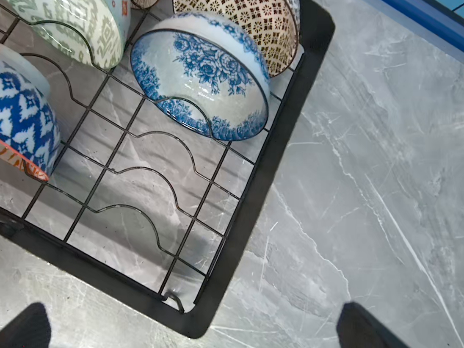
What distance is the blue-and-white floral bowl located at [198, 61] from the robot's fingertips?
216 mm
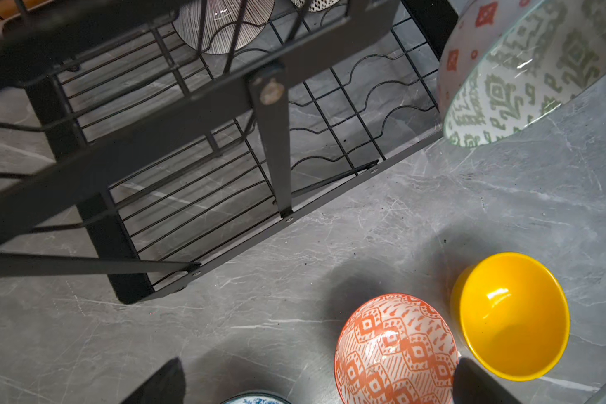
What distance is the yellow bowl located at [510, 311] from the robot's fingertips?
304 mm
